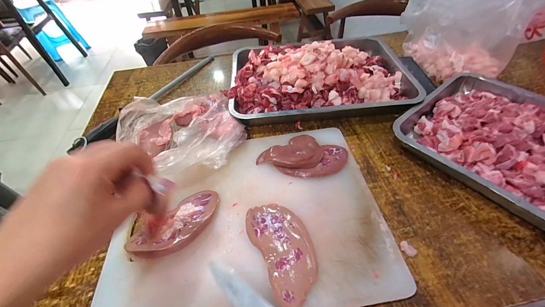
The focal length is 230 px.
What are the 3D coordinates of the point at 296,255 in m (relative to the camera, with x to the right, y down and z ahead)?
(0.030, 0.131, 0.300)

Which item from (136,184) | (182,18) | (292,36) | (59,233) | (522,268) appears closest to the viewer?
(59,233)

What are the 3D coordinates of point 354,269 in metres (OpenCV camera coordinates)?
(0.103, 0.146, 0.295)

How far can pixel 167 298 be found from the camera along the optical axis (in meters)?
0.287

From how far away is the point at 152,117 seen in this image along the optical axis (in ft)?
1.520

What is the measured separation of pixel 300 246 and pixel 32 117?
98.53 inches

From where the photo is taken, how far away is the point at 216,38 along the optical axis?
880 mm

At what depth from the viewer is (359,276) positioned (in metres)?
0.289

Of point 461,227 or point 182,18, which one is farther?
point 182,18

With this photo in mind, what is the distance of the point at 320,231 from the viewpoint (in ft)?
1.086

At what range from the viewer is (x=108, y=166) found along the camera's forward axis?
0.192 meters

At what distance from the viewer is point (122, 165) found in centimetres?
20.2

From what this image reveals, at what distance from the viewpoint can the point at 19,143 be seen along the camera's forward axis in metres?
1.729

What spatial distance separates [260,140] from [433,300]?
0.340 metres

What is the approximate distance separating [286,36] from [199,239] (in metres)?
2.475

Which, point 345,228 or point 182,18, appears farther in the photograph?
point 182,18

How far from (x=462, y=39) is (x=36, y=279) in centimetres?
75.1

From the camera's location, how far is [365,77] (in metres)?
0.489

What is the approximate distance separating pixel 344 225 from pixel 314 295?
0.335ft

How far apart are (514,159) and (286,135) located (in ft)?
1.140

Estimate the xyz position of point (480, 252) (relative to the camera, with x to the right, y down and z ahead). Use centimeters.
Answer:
(27.4, 13.0, 30.9)

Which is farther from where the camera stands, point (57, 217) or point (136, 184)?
point (136, 184)

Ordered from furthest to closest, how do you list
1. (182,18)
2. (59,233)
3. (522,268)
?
(182,18), (522,268), (59,233)
